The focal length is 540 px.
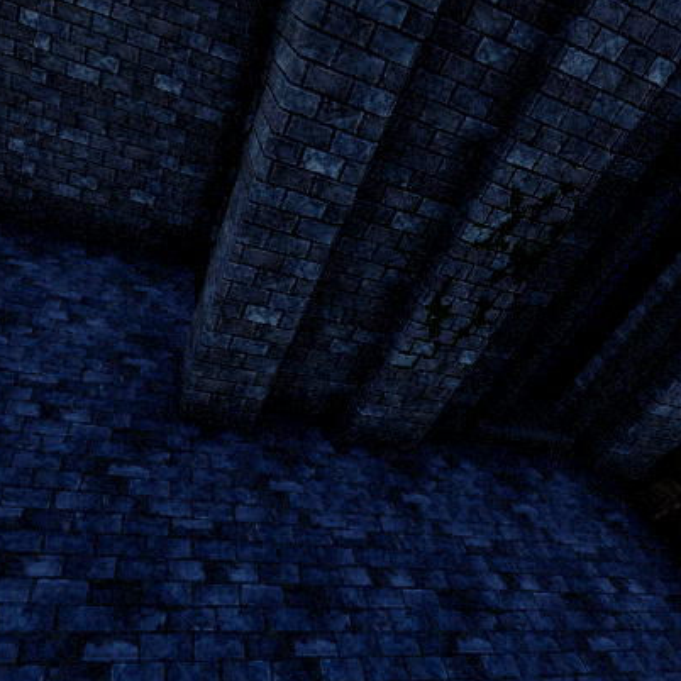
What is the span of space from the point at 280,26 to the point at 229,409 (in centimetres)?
418

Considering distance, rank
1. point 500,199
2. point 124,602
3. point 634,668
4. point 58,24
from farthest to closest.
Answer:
point 58,24
point 634,668
point 500,199
point 124,602

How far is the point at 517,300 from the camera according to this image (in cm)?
592

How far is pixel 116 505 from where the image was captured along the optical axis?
14.6 feet

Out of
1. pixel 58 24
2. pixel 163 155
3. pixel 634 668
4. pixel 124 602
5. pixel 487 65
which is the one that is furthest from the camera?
pixel 163 155

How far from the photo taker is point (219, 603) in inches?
165

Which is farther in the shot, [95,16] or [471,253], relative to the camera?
[95,16]

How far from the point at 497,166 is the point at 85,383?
4.38 m

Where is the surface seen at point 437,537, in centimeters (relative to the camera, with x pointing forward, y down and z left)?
(568, 199, -96)

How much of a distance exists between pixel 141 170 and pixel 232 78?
1.71m

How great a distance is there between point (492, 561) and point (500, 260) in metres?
3.05

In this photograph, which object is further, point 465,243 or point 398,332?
point 398,332

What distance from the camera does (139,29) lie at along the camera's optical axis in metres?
6.02

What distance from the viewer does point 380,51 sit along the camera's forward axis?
376 cm

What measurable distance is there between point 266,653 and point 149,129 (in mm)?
5991

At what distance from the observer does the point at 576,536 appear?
6618mm

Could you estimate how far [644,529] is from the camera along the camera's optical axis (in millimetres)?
7288

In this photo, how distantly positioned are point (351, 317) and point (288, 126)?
216 centimetres

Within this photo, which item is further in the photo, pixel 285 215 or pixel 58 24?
pixel 58 24

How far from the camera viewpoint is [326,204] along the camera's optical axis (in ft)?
14.4

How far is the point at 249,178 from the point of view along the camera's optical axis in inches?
171

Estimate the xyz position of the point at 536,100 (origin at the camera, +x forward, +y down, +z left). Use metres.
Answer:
(4.30, -1.89, -1.52)

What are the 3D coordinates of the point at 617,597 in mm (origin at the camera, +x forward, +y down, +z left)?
(6086, 2702, -2903)
